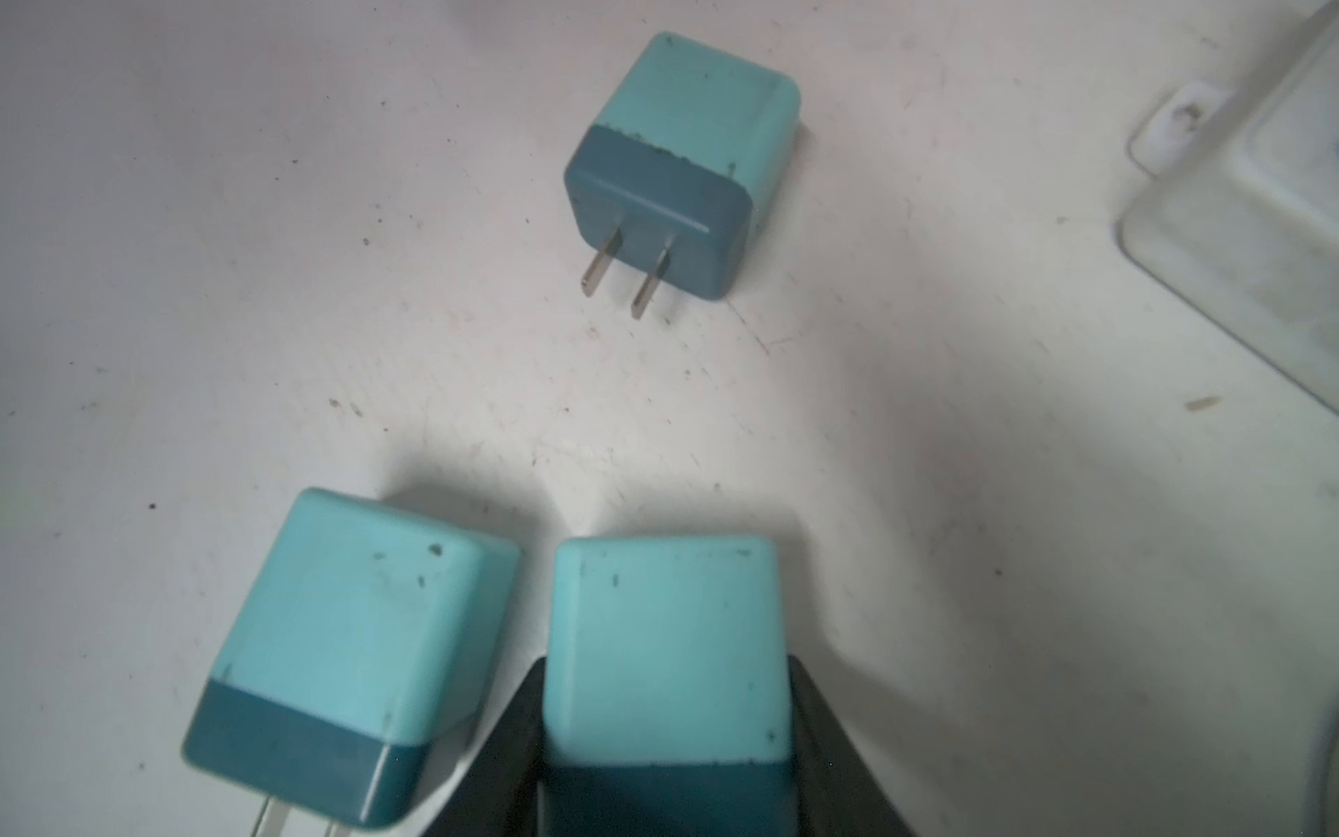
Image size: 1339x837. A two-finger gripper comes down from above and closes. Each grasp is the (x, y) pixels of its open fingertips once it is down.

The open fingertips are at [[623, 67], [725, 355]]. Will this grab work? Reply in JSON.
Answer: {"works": true}

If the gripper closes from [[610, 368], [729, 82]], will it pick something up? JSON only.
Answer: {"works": true}

